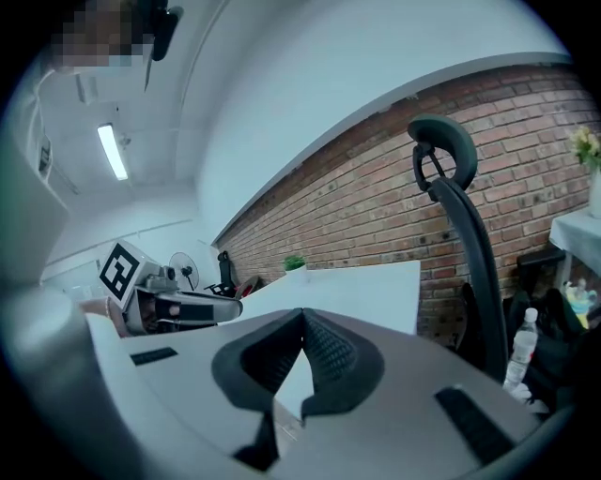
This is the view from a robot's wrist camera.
the table at (366,286) depth from viewpoint: 471 mm
the spot at (422,329) depth from viewpoint: 617 mm
the spot at (179,170) depth from viewpoint: 2363 mm
the spot at (332,222) depth from viewpoint: 872 mm
the spot at (425,216) depth from viewpoint: 523 mm
the spot at (410,303) depth from viewpoint: 292 mm
